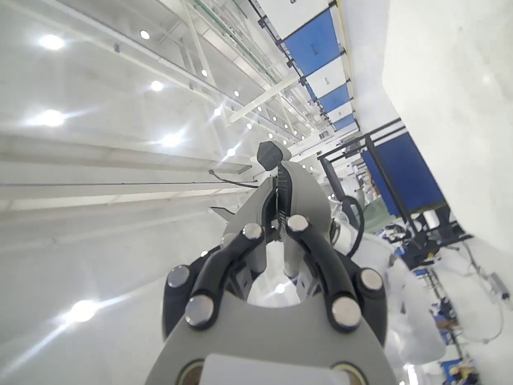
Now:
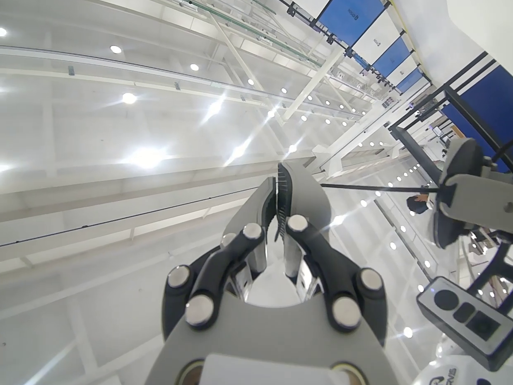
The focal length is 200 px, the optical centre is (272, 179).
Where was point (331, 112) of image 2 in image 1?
[275, 128]
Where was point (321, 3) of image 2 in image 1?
[290, 28]
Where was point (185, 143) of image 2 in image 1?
[111, 114]
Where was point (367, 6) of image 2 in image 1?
[327, 47]
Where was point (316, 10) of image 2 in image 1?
[284, 32]
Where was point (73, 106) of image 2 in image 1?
out of view
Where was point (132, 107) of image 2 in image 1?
[52, 54]
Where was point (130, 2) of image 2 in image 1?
out of view
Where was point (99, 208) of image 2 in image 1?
out of view
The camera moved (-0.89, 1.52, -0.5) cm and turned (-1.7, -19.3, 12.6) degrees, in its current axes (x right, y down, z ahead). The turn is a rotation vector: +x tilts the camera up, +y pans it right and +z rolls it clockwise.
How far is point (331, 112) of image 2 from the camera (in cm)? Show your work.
In image 1: (275, 128)
Lens distortion: small
With the camera's turn undone = (275, 128) rotated by (1.7, 19.3, -12.6) degrees = (332, 112)
Disparity in x = 332 - 331 = 1 px, too small to triangulate
Depth ≈ 784.3 cm
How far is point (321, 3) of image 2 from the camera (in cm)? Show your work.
In image 1: (290, 28)
Lens distortion: too large to triangulate
Depth ≈ 310.1 cm
